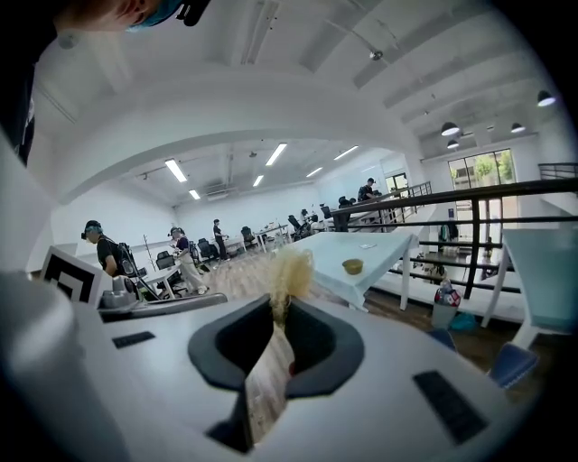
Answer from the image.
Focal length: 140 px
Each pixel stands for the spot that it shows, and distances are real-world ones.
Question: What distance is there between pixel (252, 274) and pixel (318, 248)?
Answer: ~2.31 metres

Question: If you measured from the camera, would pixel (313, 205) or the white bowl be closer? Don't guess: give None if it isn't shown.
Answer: None

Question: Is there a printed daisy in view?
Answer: No

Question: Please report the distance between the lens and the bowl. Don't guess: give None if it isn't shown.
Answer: ~0.66 metres

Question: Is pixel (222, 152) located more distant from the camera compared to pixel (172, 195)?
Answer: No

